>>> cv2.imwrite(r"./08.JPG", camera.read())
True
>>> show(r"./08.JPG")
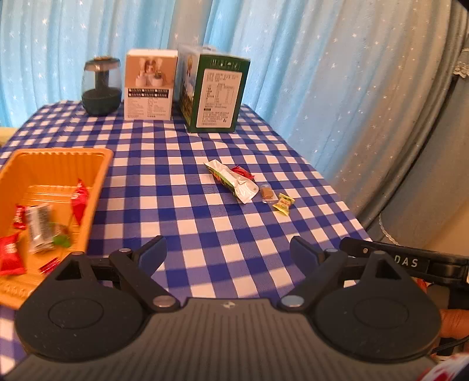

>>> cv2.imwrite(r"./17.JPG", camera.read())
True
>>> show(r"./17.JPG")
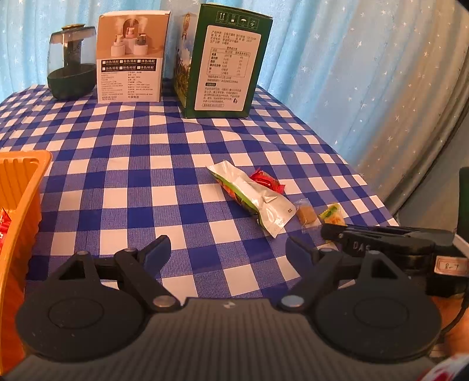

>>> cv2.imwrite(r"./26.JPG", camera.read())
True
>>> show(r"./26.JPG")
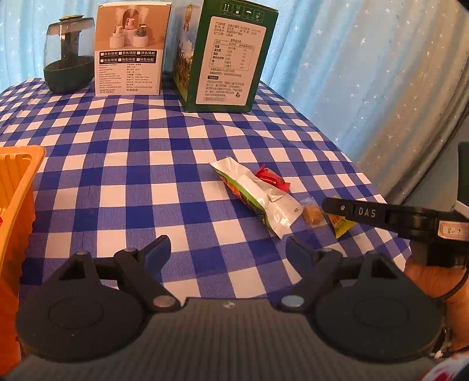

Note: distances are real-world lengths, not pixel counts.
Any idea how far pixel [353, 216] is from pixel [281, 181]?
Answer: 106 millimeters
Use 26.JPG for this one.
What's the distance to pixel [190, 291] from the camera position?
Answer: 159 millimeters
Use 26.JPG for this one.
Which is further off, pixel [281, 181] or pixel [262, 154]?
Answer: pixel [262, 154]
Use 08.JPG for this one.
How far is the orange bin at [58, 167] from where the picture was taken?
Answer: 293 millimeters
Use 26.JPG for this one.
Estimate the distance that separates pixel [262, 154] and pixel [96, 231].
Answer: 233 millimeters
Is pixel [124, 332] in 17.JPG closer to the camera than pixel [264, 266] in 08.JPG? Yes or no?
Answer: yes
